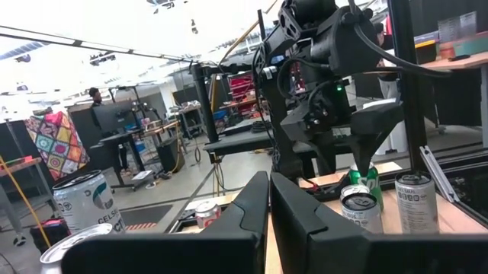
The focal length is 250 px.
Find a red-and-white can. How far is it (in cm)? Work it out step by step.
Location: (207, 210)
Opposite edges: (196, 220), (217, 204)
Apparent size = √((217 − 196)² + (220 − 204)²) = 26 px
Actual size ≈ 6.2 cm
Depth = focal length × actual size / apparent size = 250 × 6.2 / 26 = 59.6 cm
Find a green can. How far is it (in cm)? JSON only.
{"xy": [374, 177], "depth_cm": 58.4}
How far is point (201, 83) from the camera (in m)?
1.21
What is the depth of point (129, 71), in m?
5.16
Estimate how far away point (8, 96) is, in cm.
428.2
